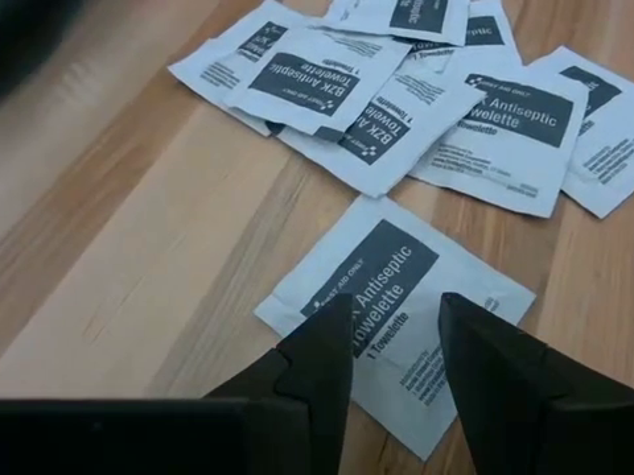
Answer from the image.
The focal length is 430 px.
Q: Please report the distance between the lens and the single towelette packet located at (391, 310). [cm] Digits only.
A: 11
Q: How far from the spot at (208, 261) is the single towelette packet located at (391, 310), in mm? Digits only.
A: 53
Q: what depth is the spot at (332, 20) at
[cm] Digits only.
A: 16
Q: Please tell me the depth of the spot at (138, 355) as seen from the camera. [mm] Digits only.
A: 112
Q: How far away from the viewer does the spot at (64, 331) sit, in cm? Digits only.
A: 12
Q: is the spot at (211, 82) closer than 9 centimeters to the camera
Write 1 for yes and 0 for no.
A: 0
